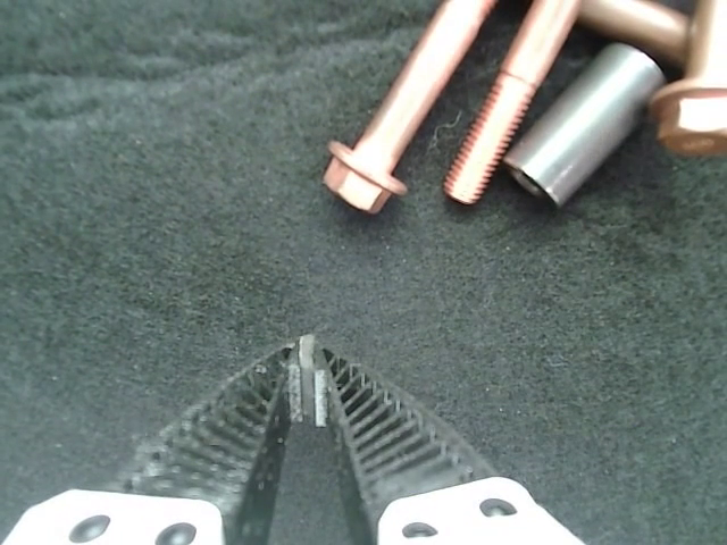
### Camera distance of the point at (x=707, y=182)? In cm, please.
14.5 centimeters

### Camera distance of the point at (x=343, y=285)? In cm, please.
15.2 centimeters

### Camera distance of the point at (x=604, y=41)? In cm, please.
14.3 centimeters

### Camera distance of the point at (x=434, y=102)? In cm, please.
14.6 centimeters

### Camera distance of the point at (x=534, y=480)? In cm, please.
15.6 centimeters

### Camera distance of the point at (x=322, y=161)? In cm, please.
14.9 centimeters

